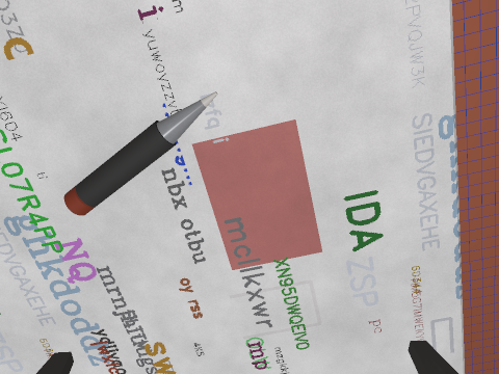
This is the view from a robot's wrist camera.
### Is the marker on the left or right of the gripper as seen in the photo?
left

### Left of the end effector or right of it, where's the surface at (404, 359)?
right

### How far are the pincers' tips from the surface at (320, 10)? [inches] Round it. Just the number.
6

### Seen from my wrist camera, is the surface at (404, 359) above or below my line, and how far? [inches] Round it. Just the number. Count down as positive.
+5

